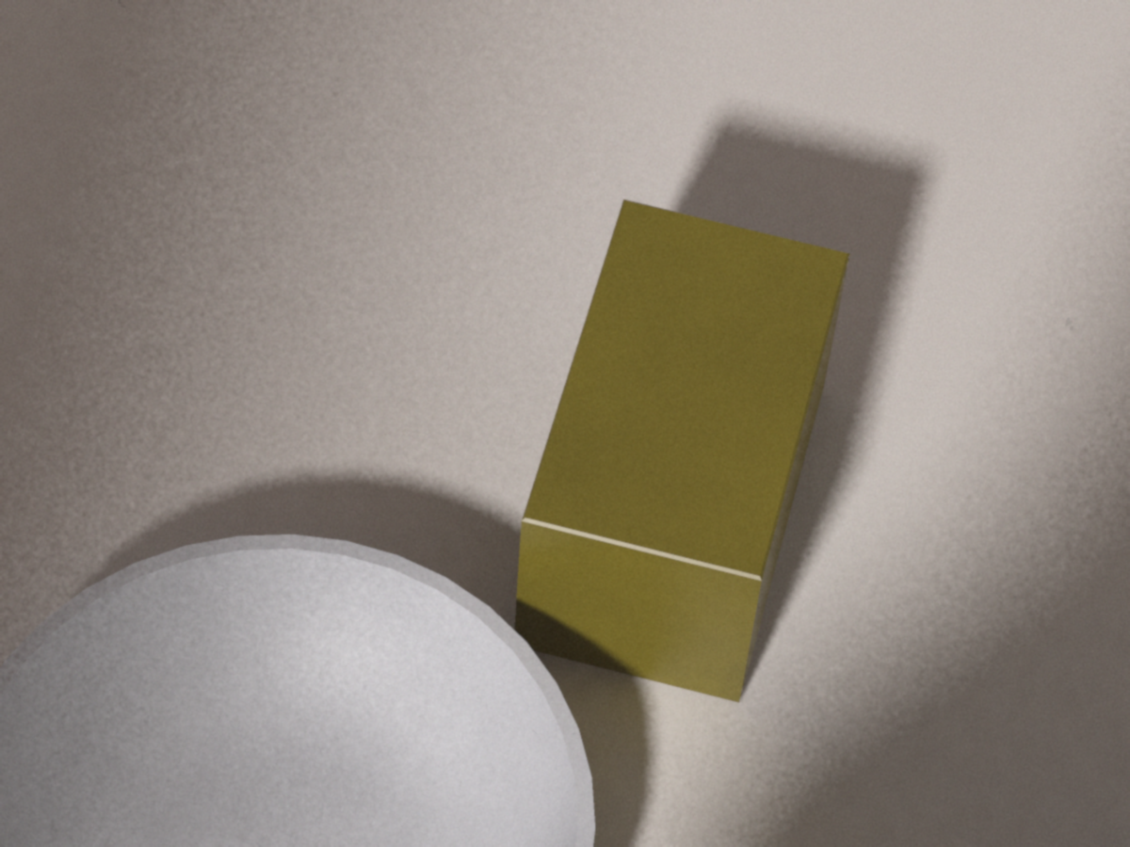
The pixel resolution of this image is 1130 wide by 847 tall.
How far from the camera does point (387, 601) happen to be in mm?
627

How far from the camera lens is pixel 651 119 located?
713 mm

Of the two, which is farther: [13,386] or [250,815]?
[13,386]

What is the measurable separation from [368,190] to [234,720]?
0.12 metres

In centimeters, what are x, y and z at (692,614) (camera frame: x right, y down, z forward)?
(2.3, 3.4, 61.8)

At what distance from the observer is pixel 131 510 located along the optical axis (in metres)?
0.66

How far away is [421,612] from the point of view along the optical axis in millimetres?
625

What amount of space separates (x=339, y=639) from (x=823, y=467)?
0.339 ft

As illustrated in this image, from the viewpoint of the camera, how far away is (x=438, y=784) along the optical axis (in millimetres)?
623

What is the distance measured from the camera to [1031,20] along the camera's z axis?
731mm

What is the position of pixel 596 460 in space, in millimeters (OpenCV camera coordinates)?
(6, 7, 613)

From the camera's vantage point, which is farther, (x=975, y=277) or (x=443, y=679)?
(x=975, y=277)

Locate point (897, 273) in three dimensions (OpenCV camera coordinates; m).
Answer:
(0.067, -0.030, 0.695)

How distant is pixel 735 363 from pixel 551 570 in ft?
0.17

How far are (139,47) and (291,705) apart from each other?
0.523 ft

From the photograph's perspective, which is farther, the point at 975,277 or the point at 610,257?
the point at 975,277

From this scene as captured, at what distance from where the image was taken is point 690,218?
2.108 ft

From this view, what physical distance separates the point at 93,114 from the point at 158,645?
133mm

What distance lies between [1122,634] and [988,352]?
0.07 m

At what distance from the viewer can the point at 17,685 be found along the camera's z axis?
610 millimetres

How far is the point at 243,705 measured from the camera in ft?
2.07
